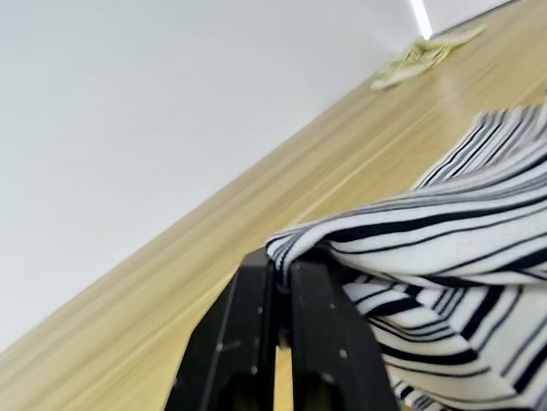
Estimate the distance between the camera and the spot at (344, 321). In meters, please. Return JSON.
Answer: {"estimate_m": 0.060}
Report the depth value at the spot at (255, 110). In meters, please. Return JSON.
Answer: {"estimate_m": 0.653}
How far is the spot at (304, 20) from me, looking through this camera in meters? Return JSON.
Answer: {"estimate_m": 0.672}
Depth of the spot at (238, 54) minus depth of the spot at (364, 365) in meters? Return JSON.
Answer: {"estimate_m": 0.571}
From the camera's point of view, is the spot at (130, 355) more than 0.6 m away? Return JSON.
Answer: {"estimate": false}
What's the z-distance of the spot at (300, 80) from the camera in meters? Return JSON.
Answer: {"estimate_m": 0.688}
